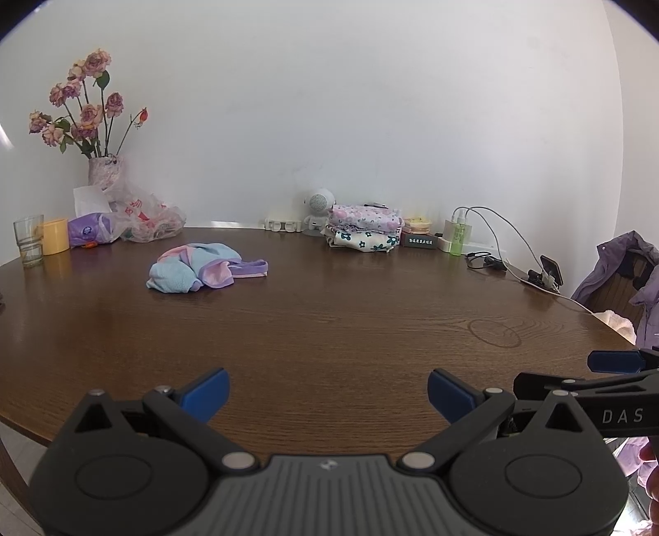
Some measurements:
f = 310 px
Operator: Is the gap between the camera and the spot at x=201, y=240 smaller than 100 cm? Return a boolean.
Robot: true
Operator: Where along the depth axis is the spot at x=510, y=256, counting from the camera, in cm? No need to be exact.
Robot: 93 cm
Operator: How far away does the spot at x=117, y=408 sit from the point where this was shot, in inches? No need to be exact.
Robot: 3 in
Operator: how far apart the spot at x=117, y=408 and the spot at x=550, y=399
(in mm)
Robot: 134 mm
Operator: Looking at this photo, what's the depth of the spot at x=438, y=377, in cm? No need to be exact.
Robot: 13 cm
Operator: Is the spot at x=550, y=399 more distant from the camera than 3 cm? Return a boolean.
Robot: true
